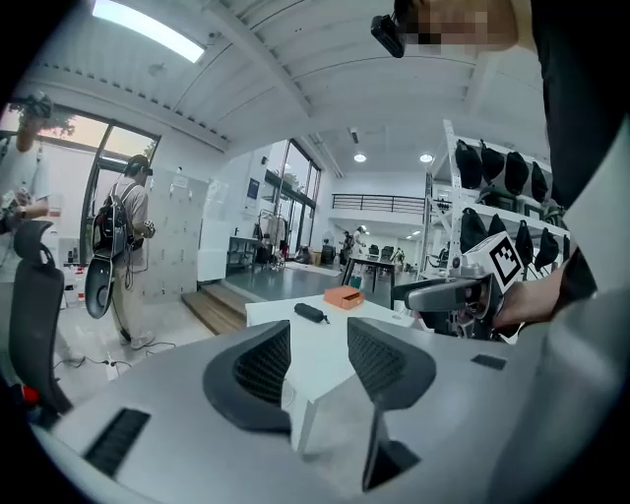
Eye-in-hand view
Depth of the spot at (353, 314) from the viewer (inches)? ~32.1 in.
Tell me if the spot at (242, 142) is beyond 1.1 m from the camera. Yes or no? Yes.
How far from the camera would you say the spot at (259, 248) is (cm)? ~361.9 cm.
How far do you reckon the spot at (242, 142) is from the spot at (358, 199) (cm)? ~572.1 cm.
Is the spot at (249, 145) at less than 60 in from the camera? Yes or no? No.
